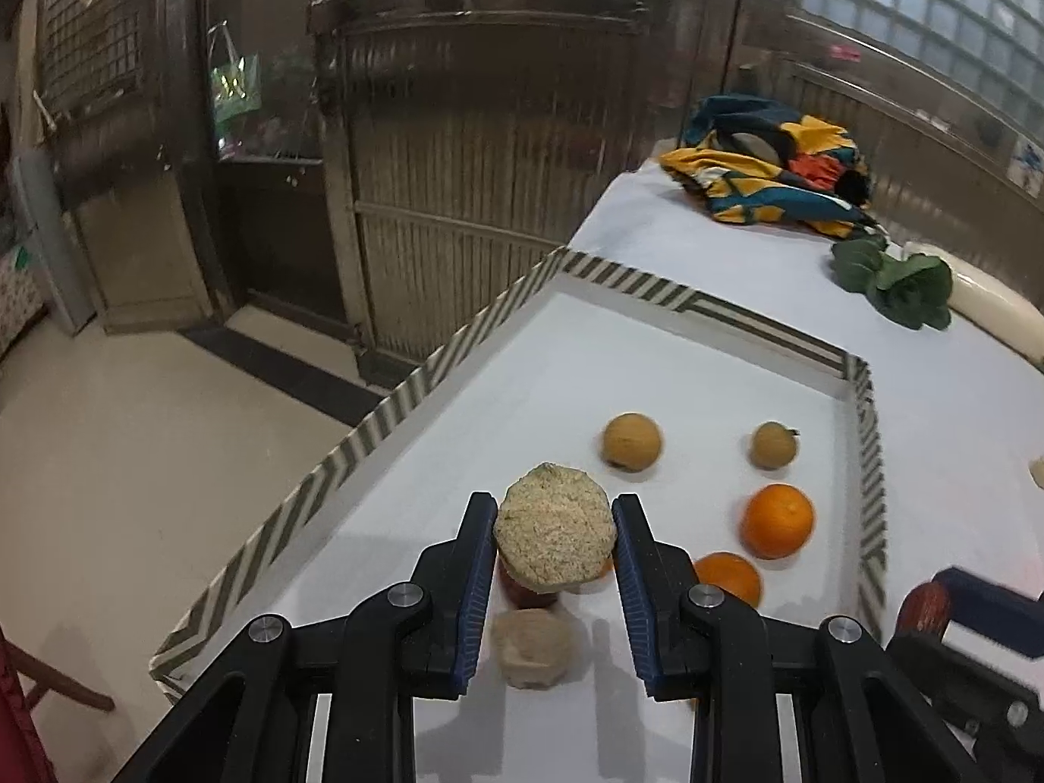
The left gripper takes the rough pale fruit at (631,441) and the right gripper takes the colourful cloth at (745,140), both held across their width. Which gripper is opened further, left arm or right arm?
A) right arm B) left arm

A) right arm

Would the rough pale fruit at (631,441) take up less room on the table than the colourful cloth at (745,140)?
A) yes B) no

A) yes

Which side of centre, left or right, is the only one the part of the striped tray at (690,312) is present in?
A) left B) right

B) right

